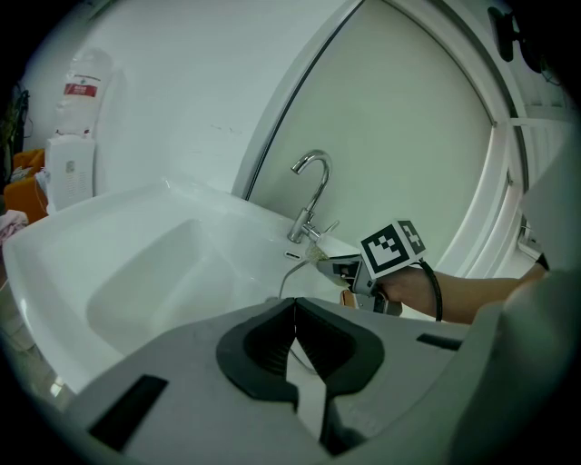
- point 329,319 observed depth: 7.0 cm
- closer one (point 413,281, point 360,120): Point 413,281
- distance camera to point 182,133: 33.3 cm
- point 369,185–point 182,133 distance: 78.8 cm
